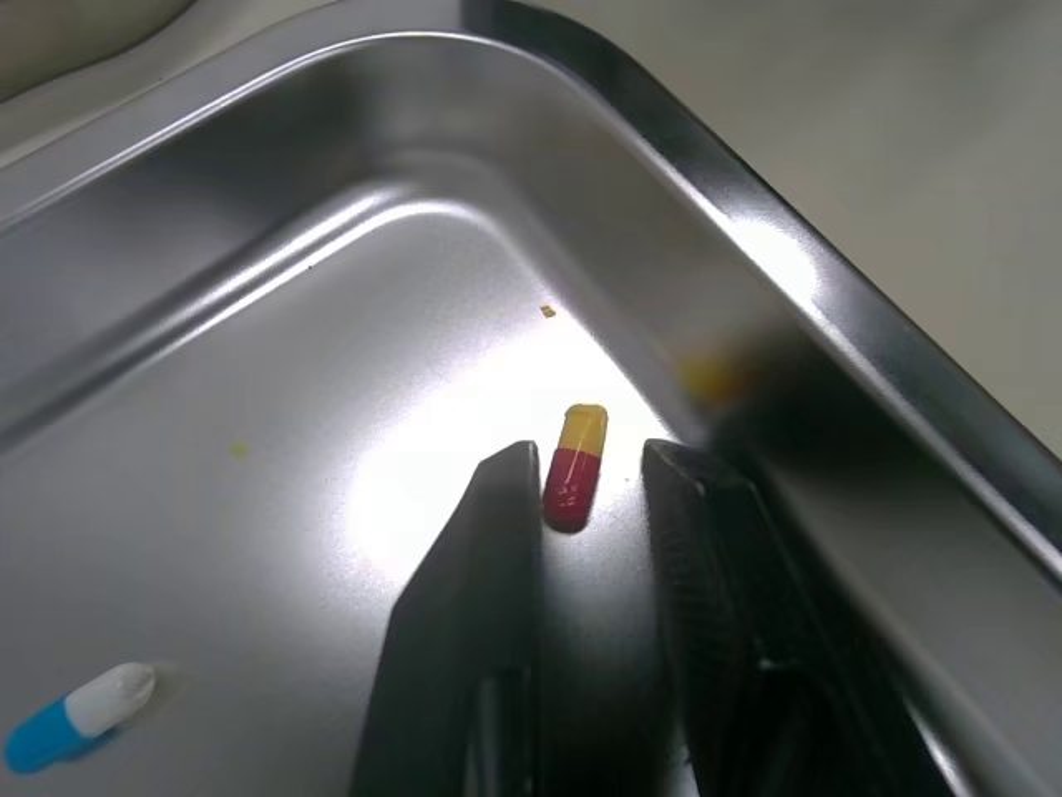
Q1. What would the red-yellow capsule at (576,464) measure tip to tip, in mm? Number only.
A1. 20

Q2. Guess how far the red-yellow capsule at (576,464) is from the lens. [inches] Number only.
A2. 3.8

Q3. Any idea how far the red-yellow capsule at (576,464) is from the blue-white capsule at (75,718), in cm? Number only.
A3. 7.8

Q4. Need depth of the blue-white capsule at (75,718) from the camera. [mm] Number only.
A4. 89

